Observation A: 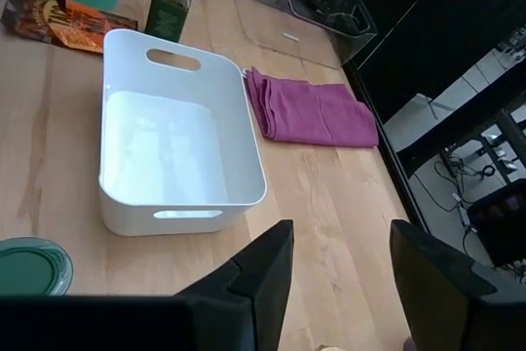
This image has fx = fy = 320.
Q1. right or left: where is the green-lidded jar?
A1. left

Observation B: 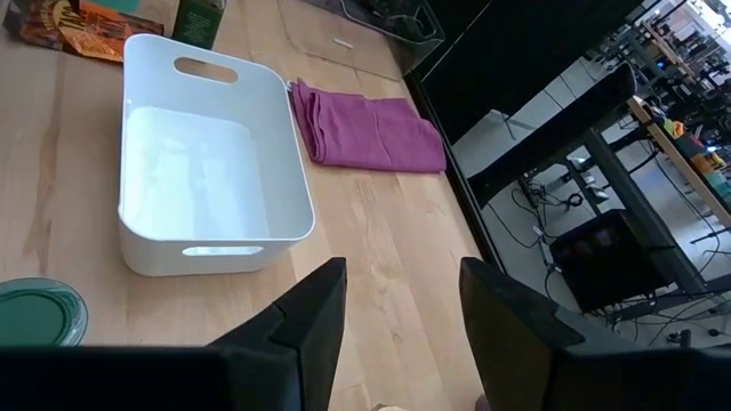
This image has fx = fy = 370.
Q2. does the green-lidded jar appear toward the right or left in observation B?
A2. left

